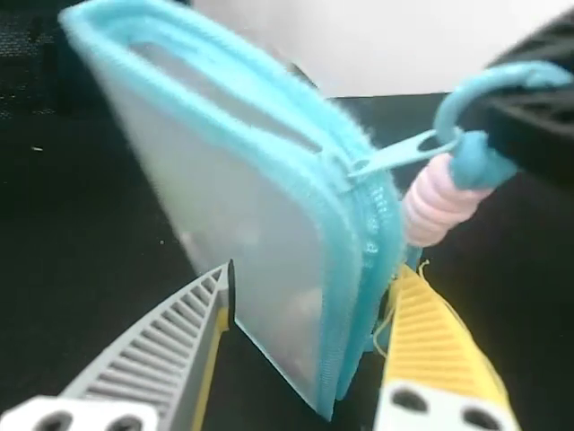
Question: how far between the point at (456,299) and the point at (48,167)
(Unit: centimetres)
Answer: around 40.3 cm

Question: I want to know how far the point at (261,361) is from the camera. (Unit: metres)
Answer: around 0.279 m

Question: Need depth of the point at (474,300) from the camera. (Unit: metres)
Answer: around 0.345 m

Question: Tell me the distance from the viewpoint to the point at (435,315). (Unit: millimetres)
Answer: around 117 mm

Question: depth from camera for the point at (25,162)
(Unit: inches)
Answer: around 16.2 in

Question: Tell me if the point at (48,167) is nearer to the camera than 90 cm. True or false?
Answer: true

